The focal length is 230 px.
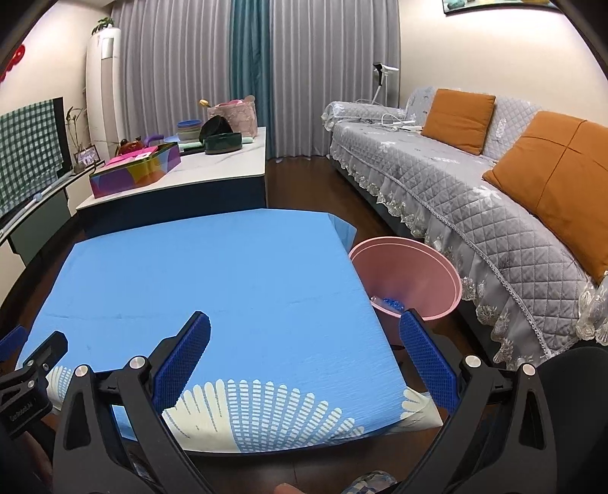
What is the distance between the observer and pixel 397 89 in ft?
6.18

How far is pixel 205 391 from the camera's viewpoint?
21.3 centimetres

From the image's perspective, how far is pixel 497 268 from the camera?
41.6 cm

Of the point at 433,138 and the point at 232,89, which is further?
the point at 232,89

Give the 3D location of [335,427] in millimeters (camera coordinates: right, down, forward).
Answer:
(32, 180, 185)

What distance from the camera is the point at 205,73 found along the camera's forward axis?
1597 millimetres

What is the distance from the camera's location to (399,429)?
188 millimetres

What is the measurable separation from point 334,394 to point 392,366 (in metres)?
0.08

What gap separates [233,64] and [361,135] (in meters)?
1.53

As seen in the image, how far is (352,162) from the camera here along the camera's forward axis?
1322 millimetres

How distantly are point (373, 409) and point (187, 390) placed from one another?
0.21 metres

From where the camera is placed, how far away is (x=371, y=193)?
111.5 cm

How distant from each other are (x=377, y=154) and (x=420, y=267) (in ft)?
2.24

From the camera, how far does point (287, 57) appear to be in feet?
5.42

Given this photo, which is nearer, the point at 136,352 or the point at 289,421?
the point at 289,421

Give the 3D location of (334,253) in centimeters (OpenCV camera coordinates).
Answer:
(5.6, 0.7, 42.3)

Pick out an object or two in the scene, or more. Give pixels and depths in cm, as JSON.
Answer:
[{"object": "blue cloth", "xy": [198, 274], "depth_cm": 37.5}, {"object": "grey sofa", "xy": [475, 182], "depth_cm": 50.0}, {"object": "pink bin", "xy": [414, 274], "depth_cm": 53.3}]

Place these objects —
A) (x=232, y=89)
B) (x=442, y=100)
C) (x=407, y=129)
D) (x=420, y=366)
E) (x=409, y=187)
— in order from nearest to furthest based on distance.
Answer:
1. (x=420, y=366)
2. (x=409, y=187)
3. (x=442, y=100)
4. (x=407, y=129)
5. (x=232, y=89)
